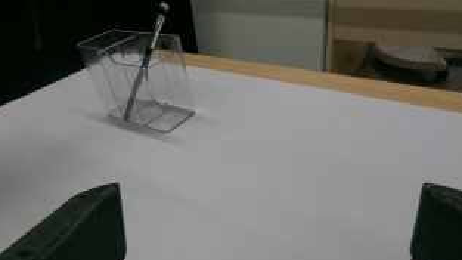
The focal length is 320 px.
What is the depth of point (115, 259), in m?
0.085
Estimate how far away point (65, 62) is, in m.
1.154
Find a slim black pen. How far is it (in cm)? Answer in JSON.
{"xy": [140, 74], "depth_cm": 35.9}
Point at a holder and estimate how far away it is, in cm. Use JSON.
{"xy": [157, 92], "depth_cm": 37.3}
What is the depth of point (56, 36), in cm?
109.9
